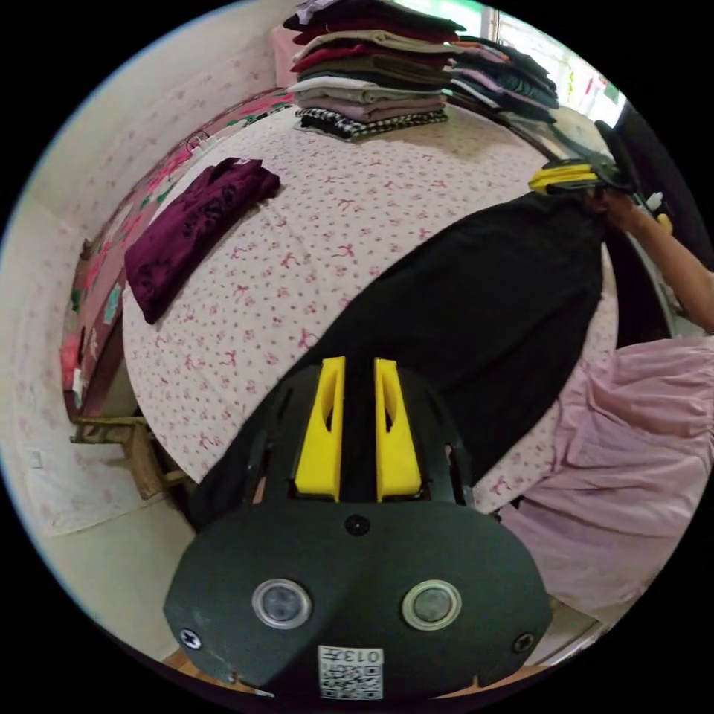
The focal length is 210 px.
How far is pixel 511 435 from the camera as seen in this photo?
0.916 ft

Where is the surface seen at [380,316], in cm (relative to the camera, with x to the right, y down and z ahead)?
(3.0, -6.9, 30.9)

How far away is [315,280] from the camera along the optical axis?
1.155 ft

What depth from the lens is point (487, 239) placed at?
0.321 meters

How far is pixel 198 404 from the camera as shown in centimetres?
34.7

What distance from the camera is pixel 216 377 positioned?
350 millimetres

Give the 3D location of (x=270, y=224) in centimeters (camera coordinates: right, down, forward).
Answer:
(-20.1, -30.7, 38.3)

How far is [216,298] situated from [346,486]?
44.1cm

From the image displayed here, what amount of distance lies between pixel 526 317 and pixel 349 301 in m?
0.316

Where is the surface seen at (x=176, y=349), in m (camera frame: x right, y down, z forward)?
(-0.421, -0.028, 0.369)

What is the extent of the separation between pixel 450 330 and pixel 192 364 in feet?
1.644

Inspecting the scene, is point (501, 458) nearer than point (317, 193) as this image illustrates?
Yes

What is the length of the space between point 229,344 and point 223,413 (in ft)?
0.429

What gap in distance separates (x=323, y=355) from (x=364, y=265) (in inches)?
7.01

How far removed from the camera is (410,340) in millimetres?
306

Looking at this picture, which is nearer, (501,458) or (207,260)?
(501,458)

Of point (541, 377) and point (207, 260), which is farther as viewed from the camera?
point (207, 260)

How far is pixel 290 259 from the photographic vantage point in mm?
364

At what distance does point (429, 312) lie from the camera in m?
0.310

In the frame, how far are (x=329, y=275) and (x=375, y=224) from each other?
143 millimetres

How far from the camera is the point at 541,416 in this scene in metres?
0.278
